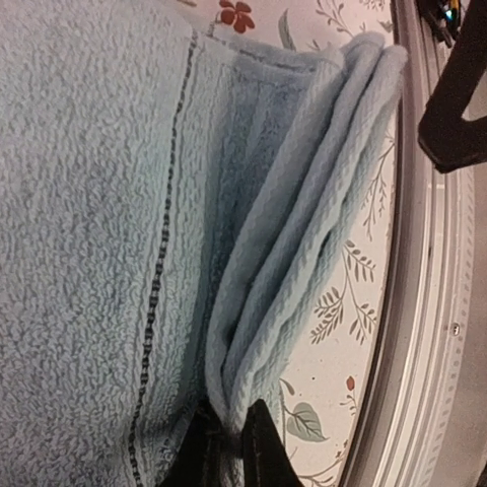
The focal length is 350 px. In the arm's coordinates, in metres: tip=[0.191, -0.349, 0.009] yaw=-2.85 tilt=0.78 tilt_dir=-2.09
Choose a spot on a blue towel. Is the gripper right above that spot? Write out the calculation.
Blue towel: pixel (137, 185)
Spot straight below the gripper: (228, 411)
Offset right in the picture ≈ -0.028 m
Offset up in the picture ≈ 0.064 m
Picture right, in the arm's axes = (cos(yaw), sin(yaw)) = (cos(-2.85), sin(-2.85)) = (-0.958, -0.287)
Picture up, in the arm's axes = (-sin(yaw), cos(yaw)) = (0.287, -0.958)
Move = offset right * picture right + offset up * picture up = -0.028 * (-0.958, -0.287) + 0.064 * (0.287, -0.958) = (0.045, -0.053) m
Goal = tip + move = (0.191, -0.349) + (0.045, -0.053) = (0.236, -0.402) m
Length of the move = sqrt(0.045^2 + (-0.053)^2) = 0.070 m
Lined up (within 0.02 m)? 0.070 >= 0.02, so no
